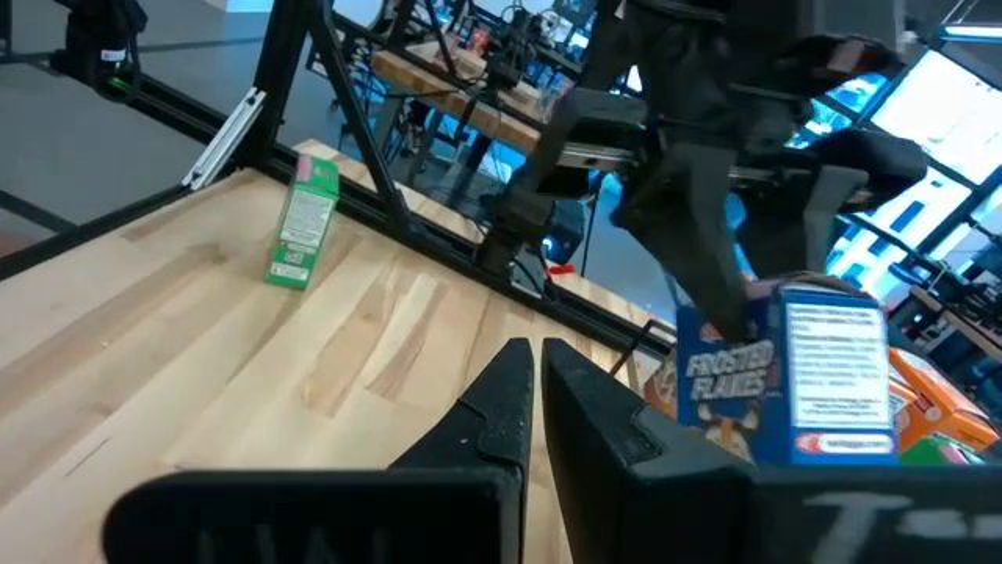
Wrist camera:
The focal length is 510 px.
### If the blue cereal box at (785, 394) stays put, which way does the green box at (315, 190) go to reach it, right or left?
right

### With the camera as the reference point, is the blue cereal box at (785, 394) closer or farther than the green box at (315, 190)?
closer

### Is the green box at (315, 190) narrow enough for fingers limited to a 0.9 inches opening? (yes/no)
no

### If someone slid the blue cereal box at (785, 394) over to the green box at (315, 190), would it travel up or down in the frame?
up

